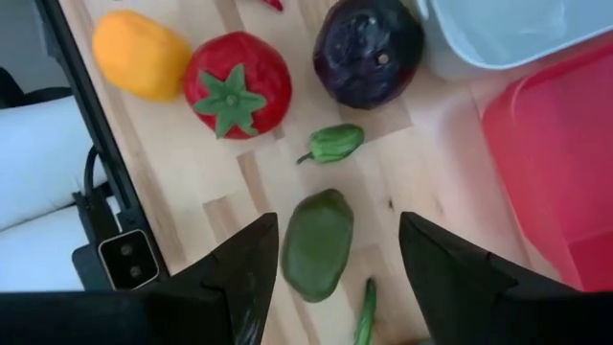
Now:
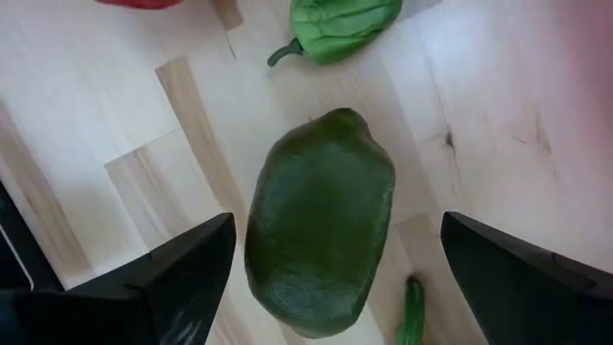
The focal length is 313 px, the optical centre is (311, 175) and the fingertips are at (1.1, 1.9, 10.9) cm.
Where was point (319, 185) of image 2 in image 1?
[318, 229]
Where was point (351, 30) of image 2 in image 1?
[337, 151]
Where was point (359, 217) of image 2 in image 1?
[335, 245]
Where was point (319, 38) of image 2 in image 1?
[322, 155]
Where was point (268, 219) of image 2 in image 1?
[293, 243]
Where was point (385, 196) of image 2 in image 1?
[347, 235]
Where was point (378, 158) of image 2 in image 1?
[347, 217]
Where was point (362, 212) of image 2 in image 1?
[337, 243]
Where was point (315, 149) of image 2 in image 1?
[318, 210]
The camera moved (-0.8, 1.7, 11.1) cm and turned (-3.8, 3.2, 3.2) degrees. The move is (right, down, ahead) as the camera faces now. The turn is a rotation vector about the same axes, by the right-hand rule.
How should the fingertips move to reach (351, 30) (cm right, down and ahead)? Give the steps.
In image 1: (337, 151)
Lens distortion: small
With the camera's turn undone = (337, 151) rotated by (3.8, -3.2, -3.2) degrees = (318, 129)
Parallax in y = 129 - 30 = 99 px
Pixels from centre = 129 - 175 = -46 px
Depth = (focal length * move down - pixels from centre * move ahead) / parallax = (313 * 1.7 - (-46) * 11.1) / 99 = (532.1 - (-510.6)) / 99 = 1042.7 / 99 = 10.5 cm
Right of the camera = (x - centre x) * depth / focal length = (351 - 311) * 10.5 / 313 = 1.3 cm
Down from the camera = (y - centre y) * depth / focal length = (30 - 175) * 10.5 / 313 = -4.9 cm
From the fingertips = (right, down, depth) - fingertips = (1.3, -4.9, 10.5) - (1.1, 1.9, 10.9) = (0.2, -6.8, -0.4) cm
Between the fingers? no
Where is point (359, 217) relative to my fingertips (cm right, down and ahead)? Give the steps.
In image 1: (335, 245)
Lens distortion: small
With the camera's turn undone = (335, 245) rotated by (3.8, -3.2, -3.2) degrees = (321, 222)
Parallax in x = 321 - 359 = -38 px
Pixels from centre = 321 - 311 = 10 px
Depth = (focal length * move right - pixels from centre * move ahead) / parallax = (313 * (-0.8) - 10 * 11.1) / (-38) = (-250.4 - 111) / (-38) = -361.4 / (-38) = 9.5 cm
Right of the camera = (x - centre x) * depth / focal length = (359 - 311) * 9.5 / 313 = 1.5 cm
Down from the camera = (y - centre y) * depth / focal length = (217 - 175) * 9.5 / 313 = 1.3 cm
From the fingertips = (right, down, depth) - fingertips = (1.5, 1.3, 9.5) - (1.1, 1.9, 10.9) = (0.4, -0.6, -1.4) cm
Between the fingers? maybe
